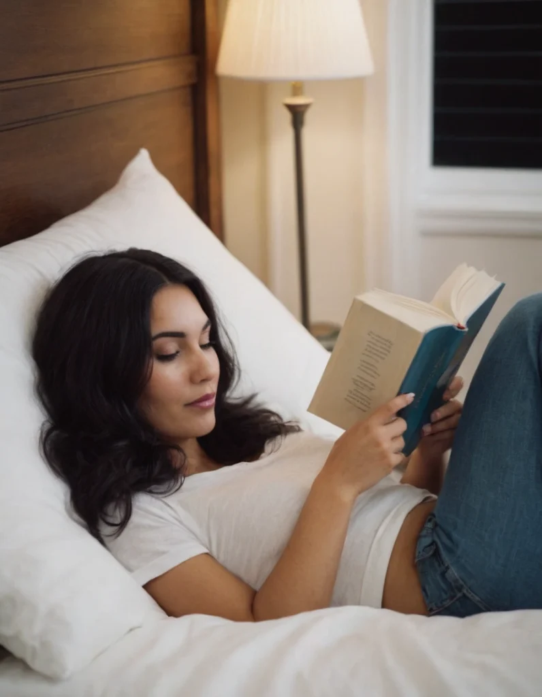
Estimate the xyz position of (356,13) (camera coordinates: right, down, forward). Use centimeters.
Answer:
(19, -76, 204)

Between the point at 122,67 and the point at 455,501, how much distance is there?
1128mm

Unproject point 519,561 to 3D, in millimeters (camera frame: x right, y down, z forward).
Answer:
(299, 256, 1083)

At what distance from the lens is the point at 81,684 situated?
0.92m

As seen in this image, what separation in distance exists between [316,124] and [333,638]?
5.61 feet

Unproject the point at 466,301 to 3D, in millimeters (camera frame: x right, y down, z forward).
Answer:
(250, -60, 1146)

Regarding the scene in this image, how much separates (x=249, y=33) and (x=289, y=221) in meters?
0.60

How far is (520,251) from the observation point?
7.75 feet

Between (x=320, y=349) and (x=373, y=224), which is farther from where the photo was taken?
(x=373, y=224)

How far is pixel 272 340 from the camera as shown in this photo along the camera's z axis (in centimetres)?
160

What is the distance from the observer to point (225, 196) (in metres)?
2.54

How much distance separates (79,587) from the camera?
3.20 feet

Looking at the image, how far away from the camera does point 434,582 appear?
112 cm

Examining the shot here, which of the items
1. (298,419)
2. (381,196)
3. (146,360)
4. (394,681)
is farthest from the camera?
(381,196)

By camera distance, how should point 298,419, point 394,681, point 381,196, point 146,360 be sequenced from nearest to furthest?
point 394,681
point 146,360
point 298,419
point 381,196

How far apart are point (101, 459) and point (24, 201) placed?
540 millimetres

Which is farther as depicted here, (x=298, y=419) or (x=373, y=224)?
(x=373, y=224)

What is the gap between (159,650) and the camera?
3.12ft

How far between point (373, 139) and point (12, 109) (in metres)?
1.14

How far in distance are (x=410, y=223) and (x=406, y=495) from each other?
51.2 inches

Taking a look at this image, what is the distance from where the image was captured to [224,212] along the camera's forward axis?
101 inches

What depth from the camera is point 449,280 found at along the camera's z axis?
1210 mm
